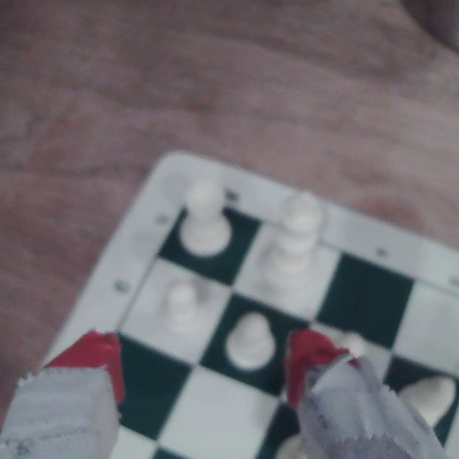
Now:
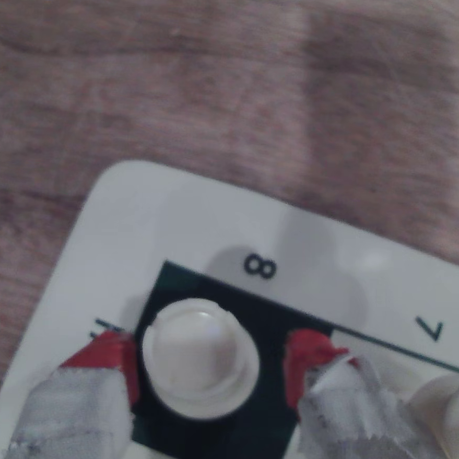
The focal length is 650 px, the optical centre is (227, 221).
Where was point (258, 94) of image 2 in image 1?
[235, 129]
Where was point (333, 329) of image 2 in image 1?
[263, 222]
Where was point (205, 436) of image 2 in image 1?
[204, 263]
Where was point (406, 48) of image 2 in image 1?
[307, 111]
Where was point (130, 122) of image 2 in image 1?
[176, 138]
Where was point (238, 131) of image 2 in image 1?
[225, 144]
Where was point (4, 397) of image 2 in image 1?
[111, 246]
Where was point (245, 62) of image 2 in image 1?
[230, 115]
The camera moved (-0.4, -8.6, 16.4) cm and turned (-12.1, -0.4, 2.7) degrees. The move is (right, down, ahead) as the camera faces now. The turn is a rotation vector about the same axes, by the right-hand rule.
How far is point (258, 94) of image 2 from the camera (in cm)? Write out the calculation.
Match in image 1: (235, 129)
Lens distortion: small
Without the rotation = (235, 129) rotated by (12.1, 0.4, -2.7) degrees = (232, -18)
Parallax in y = -18 - 94 = -112 px
Pixels from centre = -18 - 221 = -239 px
Depth = (focal length * move down - pixels from centre * move ahead) / parallax = (650 * (-8.6) - (-239) * 16.4) / (-112) = (-5590 - (-3919.6)) / (-112) = -1670.4 / (-112) = 14.9 cm
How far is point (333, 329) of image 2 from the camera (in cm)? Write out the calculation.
Match in image 1: (263, 222)
Lens distortion: small
Without the rotation = (263, 222) rotated by (12.1, 0.4, -2.7) degrees = (265, 81)
Parallax in y = 81 - 329 = -248 px
Pixels from centre = 81 - 221 = -140 px
Depth = (focal length * move down - pixels from centre * move ahead) / parallax = (650 * (-8.6) - (-140) * 16.4) / (-248) = (-5590 - (-2296)) / (-248) = -3294 / (-248) = 13.3 cm
